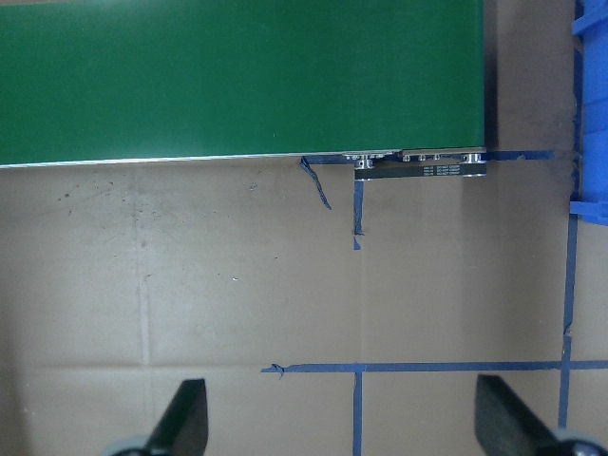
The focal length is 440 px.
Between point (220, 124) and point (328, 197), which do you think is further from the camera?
point (328, 197)

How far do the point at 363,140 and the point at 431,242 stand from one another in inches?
6.09

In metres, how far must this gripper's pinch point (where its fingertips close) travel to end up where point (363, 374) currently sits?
0.37

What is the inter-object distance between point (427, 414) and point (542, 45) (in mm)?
431

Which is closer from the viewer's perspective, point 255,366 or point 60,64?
point 60,64

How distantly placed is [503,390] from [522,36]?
1.504ft

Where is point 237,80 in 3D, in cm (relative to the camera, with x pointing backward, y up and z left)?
(-41.5, 13.9, 6.4)

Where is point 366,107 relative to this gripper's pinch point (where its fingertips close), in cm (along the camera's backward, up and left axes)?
(-25.4, 17.0, -4.5)

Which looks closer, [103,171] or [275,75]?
[275,75]

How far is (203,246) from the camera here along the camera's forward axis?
1.650 feet

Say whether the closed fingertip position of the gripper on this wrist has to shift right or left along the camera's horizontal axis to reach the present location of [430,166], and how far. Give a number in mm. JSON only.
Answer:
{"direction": "right", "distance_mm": 108}

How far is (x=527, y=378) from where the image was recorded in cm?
50.9

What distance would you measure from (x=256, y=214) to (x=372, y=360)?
21.6cm

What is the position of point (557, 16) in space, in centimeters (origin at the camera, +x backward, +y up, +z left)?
(-46.9, 22.6, -26.8)

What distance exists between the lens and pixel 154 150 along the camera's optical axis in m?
0.42

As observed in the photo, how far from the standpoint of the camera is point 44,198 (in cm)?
50.1

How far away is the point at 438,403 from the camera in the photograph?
20.24 inches

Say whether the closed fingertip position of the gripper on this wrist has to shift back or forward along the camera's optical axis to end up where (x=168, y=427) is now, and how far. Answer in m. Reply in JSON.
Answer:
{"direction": "back", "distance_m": 0.045}

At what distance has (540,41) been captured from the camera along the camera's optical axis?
47.2cm

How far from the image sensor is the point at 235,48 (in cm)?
41.3

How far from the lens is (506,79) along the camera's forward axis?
0.48m

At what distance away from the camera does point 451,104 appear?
1.351 ft

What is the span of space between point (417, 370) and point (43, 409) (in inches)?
17.61

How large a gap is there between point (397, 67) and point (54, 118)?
32.9cm

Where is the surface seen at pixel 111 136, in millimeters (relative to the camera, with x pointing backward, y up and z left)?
(-422, 88, 186)
